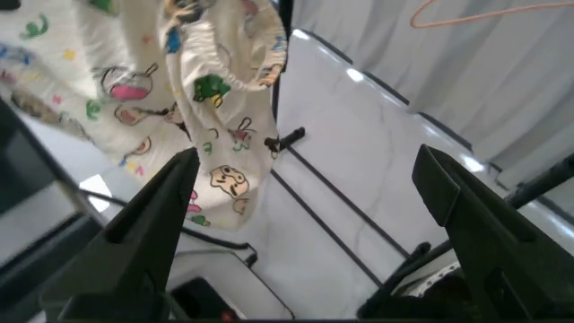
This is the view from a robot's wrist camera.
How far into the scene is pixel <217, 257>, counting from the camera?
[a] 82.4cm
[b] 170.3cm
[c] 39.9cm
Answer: a
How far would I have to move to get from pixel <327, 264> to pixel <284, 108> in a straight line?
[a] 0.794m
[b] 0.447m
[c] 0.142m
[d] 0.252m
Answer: a
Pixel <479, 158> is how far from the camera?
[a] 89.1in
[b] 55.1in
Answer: b
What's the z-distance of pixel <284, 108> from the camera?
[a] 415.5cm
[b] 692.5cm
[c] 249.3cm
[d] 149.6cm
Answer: d
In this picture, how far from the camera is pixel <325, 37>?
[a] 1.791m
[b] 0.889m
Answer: a
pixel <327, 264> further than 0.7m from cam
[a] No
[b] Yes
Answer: b
